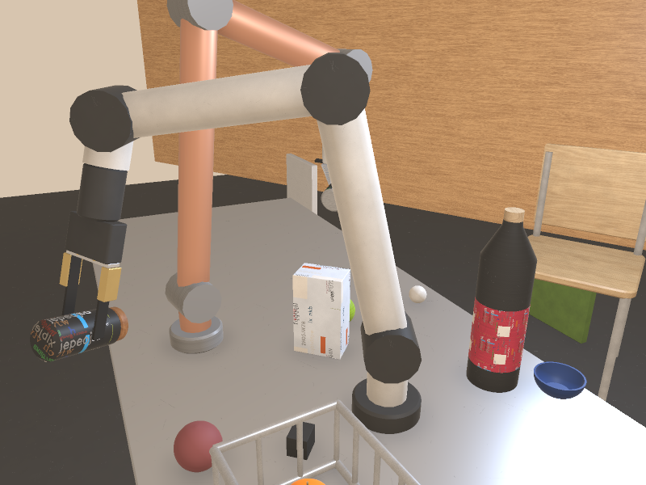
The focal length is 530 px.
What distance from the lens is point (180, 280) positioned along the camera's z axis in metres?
0.984

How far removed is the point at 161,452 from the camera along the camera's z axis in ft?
2.512

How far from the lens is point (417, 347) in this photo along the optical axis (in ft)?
2.475

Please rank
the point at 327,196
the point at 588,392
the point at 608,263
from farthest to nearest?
the point at 608,263 > the point at 327,196 > the point at 588,392

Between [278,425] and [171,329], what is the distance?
442 millimetres

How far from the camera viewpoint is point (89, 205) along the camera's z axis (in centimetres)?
74.5

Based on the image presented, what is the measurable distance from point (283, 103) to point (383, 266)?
25.5 cm

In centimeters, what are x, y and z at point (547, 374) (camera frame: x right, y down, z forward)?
(39.3, 23.1, 92.5)

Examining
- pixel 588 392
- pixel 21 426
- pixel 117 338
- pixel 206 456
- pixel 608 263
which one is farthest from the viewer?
pixel 608 263

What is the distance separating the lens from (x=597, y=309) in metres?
2.614

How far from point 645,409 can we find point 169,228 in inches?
70.33

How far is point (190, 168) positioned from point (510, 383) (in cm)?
66.1

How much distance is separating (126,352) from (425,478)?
60.1 cm

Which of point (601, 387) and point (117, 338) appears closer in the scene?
point (117, 338)

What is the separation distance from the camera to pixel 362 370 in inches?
37.70

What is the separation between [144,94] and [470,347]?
2.166ft

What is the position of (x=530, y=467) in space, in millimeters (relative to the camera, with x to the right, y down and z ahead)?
(290, 315, 740)

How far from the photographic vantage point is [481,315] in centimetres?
87.1

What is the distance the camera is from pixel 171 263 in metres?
1.420

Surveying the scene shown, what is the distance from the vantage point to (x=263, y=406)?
86.1 centimetres

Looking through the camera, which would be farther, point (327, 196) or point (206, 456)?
point (327, 196)

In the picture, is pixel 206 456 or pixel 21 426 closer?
pixel 206 456

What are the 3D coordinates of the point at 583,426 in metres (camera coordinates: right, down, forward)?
(0.405, 0.285, 0.820)
